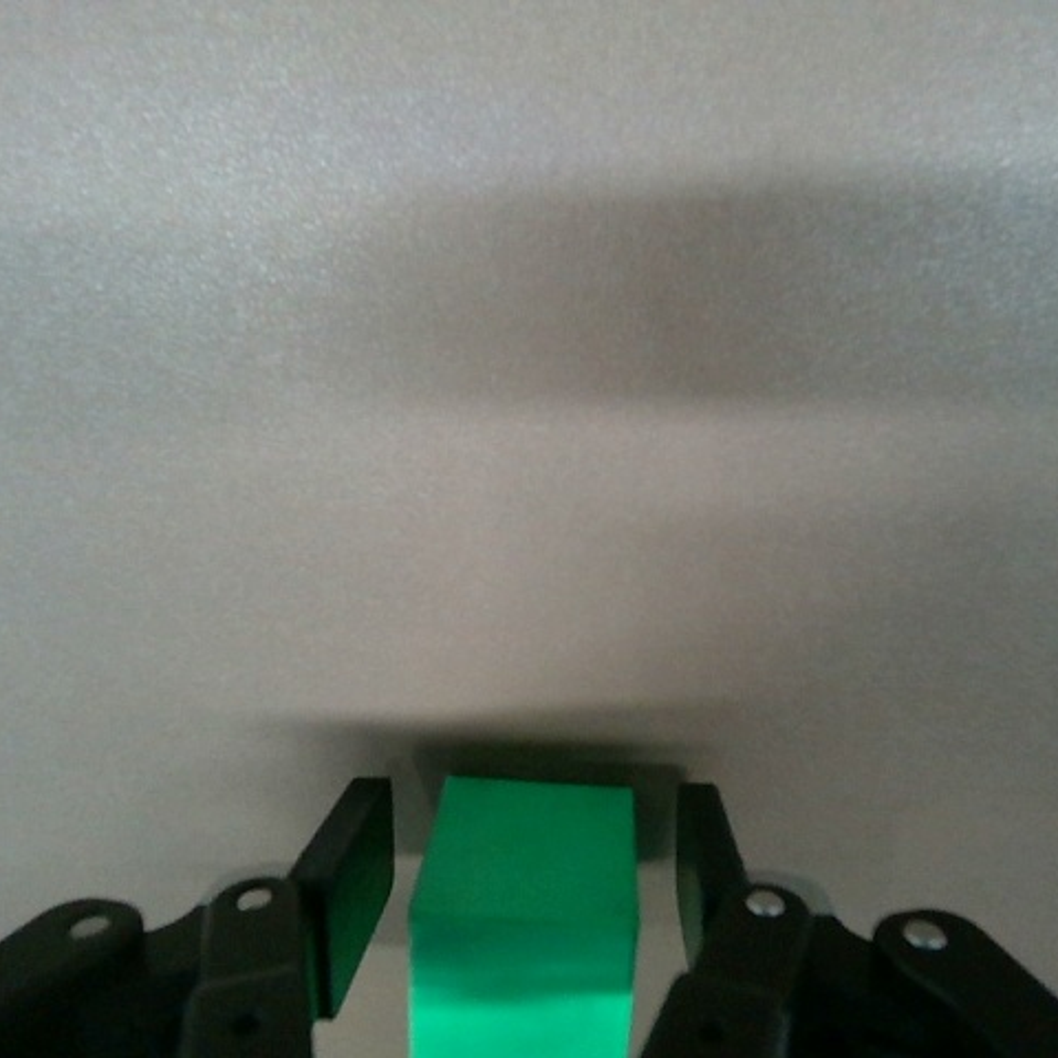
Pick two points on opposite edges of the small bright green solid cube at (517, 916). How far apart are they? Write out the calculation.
Actual size ≈ 3.4 cm
Edges: (408, 916), (638, 916)
Size in the image = 638 - 408 = 230 px
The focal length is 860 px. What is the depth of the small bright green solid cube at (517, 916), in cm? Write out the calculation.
Distance from the camera = focal length × actual size / size in the image = 860 × 3.4 / 230 = 12.7 cm
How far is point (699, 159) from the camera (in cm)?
12.5
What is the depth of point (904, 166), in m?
0.125
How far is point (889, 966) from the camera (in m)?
0.103
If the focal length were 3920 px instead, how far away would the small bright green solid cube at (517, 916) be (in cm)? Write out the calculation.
Distance from the camera = focal length × actual size / size in the image = 3920 × 3.4 / 230 = 57.9 cm
